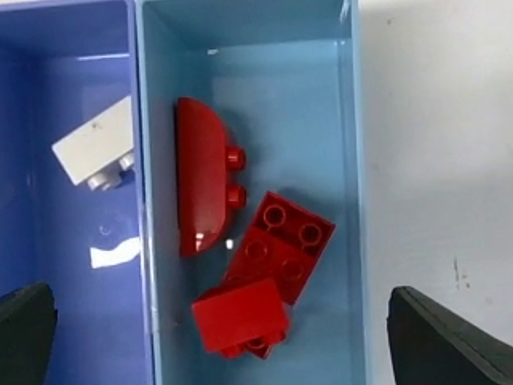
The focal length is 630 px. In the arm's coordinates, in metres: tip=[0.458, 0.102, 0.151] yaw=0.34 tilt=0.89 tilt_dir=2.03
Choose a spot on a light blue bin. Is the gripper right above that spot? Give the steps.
Light blue bin: at (269, 51)
Going straight down, the gripper lands at: (258, 273)
Error right in the image ≈ -0.002 m
Error up in the image ≈ 0.093 m
Image right, in the arm's axes = (cos(yaw), sin(yaw)) = (cos(0.34), sin(0.34)) = (0.943, 0.333)
Image up, in the arm's axes = (-sin(yaw), cos(yaw)) = (-0.333, 0.943)
Move = error right · image right + error up · image up = -0.002 · (0.943, 0.333) + 0.093 · (-0.333, 0.943) = (-0.033, 0.087) m
Target = tip + move = (0.458, 0.102) + (-0.033, 0.087) = (0.425, 0.189) m
Length of the move = √((-0.033)² + 0.087²) = 0.093 m
Lined up (within 0.02 m)? 0.093 ≥ 0.02, so no
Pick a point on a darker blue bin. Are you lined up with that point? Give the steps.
Darker blue bin: at (24, 71)
Going straight down, the gripper lands at: (258, 273)
Error right in the image ≈ -0.110 m
Error up in the image ≈ 0.086 m
Image right, in the arm's axes = (cos(yaw), sin(yaw)) = (cos(0.34), sin(0.34)) = (0.943, 0.333)
Image up, in the arm's axes = (-sin(yaw), cos(yaw)) = (-0.333, 0.943)
Move = error right · image right + error up · image up = -0.110 · (0.943, 0.333) + 0.086 · (-0.333, 0.943) = (-0.132, 0.044) m
Target = tip + move = (0.458, 0.102) + (-0.132, 0.044) = (0.326, 0.146) m
Length of the move = √((-0.132)² + 0.044²) = 0.139 m
Lined up (within 0.02 m)? 0.139 ≥ 0.02, so no
